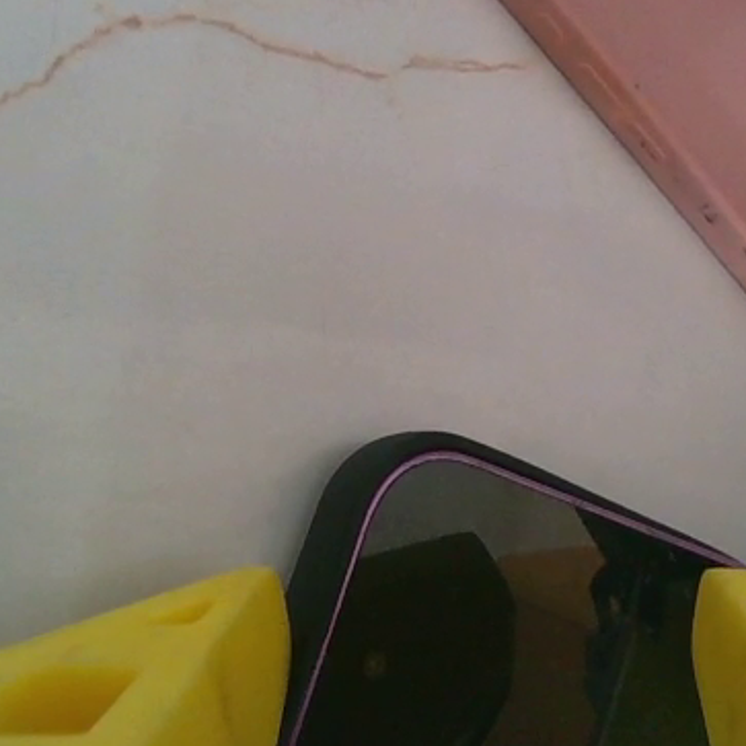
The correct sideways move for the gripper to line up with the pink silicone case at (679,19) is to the right.
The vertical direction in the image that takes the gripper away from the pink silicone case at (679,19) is down.
